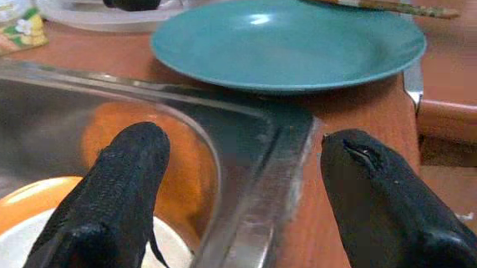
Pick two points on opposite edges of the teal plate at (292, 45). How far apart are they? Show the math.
True span ≈ 22.7 cm
Edges: (152, 45), (424, 45)
Span in the image = 424 - 152 = 272 px
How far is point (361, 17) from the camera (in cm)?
35.0
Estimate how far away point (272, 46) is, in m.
0.344
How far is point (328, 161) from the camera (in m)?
0.098
